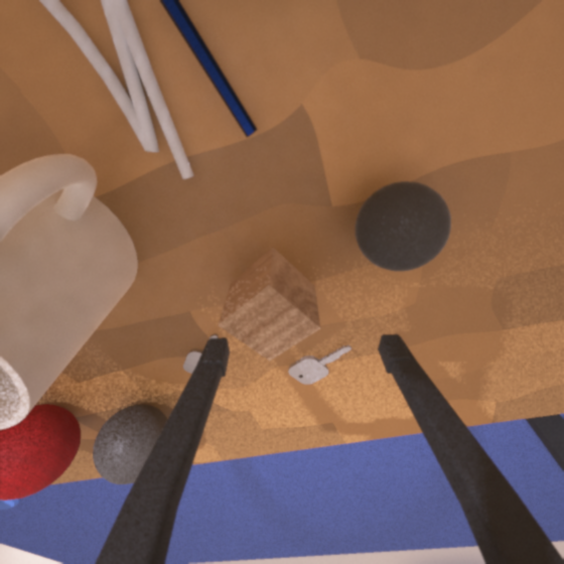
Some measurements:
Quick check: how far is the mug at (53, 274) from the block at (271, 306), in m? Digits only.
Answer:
0.088
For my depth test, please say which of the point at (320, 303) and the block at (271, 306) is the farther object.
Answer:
point at (320, 303)
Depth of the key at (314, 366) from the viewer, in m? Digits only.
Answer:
0.208
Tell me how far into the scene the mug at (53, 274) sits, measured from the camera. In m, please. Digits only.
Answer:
0.106
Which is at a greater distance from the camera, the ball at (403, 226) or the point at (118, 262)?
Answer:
point at (118, 262)
